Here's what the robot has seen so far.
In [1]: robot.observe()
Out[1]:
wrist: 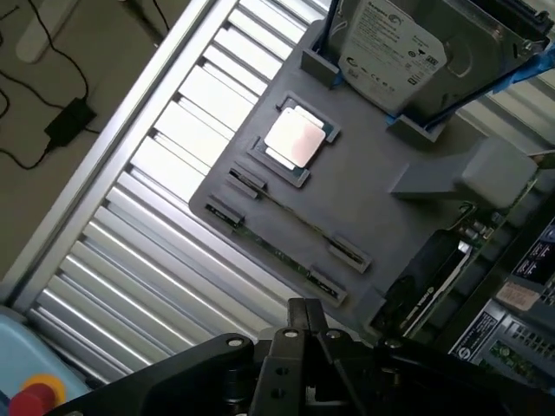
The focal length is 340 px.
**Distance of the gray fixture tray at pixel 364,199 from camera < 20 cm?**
no

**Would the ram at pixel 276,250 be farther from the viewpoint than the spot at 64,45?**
no

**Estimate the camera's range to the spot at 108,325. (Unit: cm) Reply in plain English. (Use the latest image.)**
The distance between the lens and the spot at 108,325 is 32.6 cm.

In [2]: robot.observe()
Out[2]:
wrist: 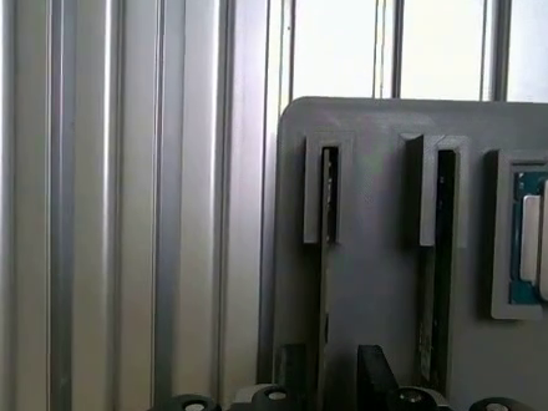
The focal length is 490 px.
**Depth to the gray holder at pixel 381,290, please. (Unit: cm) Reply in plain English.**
The image puts the gray holder at pixel 381,290 at a depth of 17.5 cm.

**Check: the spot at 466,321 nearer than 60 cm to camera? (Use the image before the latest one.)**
yes

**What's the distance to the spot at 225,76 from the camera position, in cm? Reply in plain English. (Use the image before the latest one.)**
In camera coordinates, the spot at 225,76 has a depth of 31.6 cm.

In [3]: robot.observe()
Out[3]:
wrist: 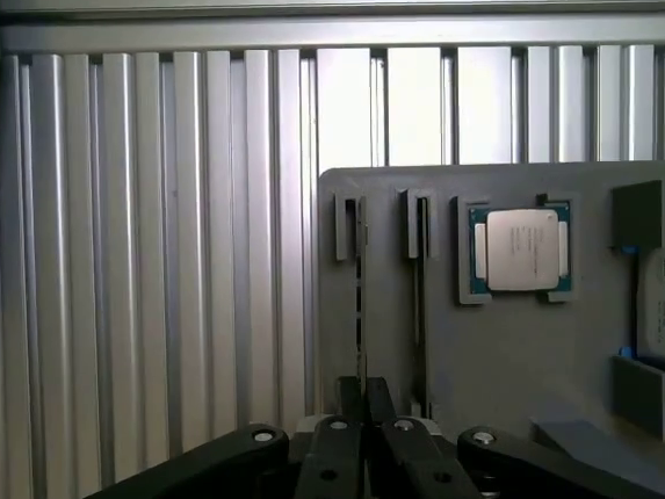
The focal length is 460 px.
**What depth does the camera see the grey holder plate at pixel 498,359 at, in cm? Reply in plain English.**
The camera is separated from the grey holder plate at pixel 498,359 by 25.2 cm.

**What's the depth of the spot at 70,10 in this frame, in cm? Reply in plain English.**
From the viewpoint of this photo, the spot at 70,10 is 25.5 cm away.

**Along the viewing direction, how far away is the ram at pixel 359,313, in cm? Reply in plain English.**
The range from the camera to the ram at pixel 359,313 is 25.1 cm.

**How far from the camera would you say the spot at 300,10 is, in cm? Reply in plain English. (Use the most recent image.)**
Relative to the camera, the spot at 300,10 sits at a depth of 25.9 cm.

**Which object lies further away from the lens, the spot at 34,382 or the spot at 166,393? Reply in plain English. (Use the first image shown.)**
Looking at the spot at 34,382 and the spot at 166,393, the one further back is the spot at 34,382.

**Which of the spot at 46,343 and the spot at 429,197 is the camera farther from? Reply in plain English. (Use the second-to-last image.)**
Between the spot at 46,343 and the spot at 429,197, the one lying at greater depth is the spot at 46,343.

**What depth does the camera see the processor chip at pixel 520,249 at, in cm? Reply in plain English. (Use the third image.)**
The distance from the camera to the processor chip at pixel 520,249 is 23.9 cm.

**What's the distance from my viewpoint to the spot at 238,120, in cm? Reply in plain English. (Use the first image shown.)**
Relative to the camera, the spot at 238,120 sits at a depth of 31.4 cm.

